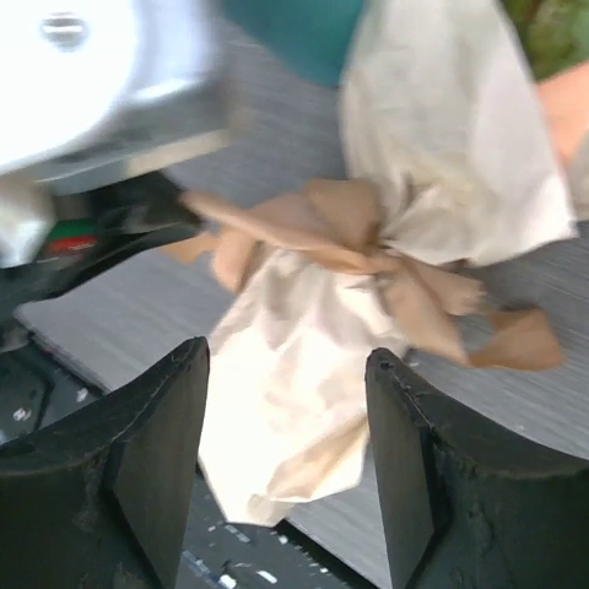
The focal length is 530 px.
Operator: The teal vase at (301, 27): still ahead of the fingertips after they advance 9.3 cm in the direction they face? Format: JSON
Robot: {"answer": true}
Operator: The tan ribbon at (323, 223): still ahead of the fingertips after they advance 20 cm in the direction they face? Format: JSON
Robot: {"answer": false}
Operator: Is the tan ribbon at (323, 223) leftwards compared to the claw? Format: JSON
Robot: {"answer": false}
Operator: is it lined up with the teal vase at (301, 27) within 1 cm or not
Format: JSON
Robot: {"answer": false}
